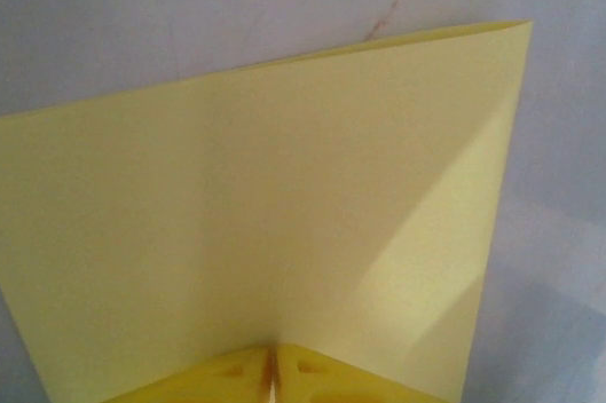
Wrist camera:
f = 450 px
Operator: Does pointing the jaws straight at the paper at column 303, row 200 require an upward or a downward shift in the gripper camera image?
Robot: up
